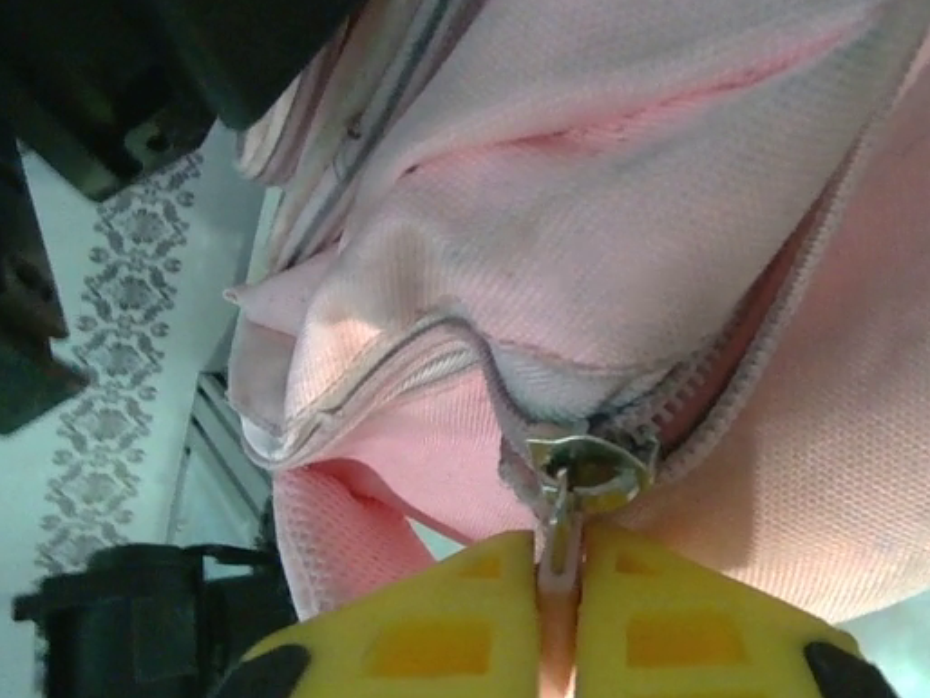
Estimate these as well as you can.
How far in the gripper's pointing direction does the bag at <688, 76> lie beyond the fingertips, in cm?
2
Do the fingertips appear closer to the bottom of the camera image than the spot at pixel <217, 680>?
Nope
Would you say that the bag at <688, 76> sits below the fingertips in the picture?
Nope
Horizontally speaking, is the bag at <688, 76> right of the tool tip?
Yep
